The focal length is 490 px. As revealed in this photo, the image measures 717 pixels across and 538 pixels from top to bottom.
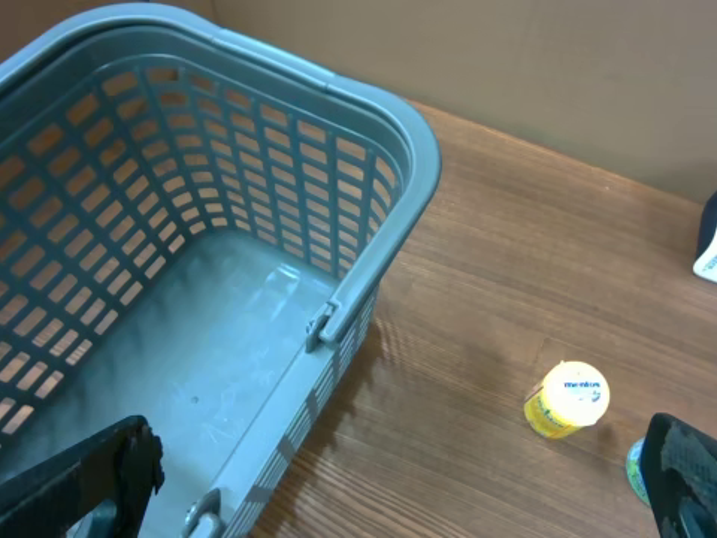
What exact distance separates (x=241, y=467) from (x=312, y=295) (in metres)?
0.322

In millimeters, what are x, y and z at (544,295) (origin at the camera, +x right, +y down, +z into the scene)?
(223, 31, 563)

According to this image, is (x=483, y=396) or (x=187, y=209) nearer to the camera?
(x=483, y=396)

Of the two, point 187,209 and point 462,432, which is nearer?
point 462,432

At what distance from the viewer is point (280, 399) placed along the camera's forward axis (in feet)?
0.782

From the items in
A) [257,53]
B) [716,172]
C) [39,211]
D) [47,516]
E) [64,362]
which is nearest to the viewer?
[47,516]

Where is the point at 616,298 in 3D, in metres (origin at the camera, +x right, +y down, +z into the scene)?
(0.310, 0.035, 0.557)

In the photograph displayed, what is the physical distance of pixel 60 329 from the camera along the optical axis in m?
0.459

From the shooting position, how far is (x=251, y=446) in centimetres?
22.8

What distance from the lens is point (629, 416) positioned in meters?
0.489

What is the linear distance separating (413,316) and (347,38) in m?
0.434

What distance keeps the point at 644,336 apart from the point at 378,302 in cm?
31.1

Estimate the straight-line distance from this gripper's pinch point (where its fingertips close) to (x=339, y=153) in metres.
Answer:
0.310

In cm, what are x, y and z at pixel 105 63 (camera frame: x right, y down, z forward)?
(-19.4, -15.8, 38.8)

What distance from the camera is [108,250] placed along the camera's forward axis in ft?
1.540

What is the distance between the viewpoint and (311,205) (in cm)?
47.0

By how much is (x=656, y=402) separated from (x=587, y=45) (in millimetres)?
417

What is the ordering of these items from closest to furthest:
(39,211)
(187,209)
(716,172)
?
(39,211) < (187,209) < (716,172)

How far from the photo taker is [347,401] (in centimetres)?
51.1

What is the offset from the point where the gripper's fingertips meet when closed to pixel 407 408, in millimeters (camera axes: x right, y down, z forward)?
(44, 112, 409)

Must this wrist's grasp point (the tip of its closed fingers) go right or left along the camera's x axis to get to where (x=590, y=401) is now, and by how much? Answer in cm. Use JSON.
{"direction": "right", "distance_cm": 19.7}

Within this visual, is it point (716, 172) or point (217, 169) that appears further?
point (716, 172)

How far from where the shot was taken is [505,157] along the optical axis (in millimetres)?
673

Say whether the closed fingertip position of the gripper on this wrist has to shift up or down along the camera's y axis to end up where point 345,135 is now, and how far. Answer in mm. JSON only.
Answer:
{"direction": "up", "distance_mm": 132}

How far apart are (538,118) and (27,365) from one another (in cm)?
65.5

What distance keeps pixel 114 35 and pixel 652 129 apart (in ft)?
1.965

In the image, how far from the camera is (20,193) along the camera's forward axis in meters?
0.378
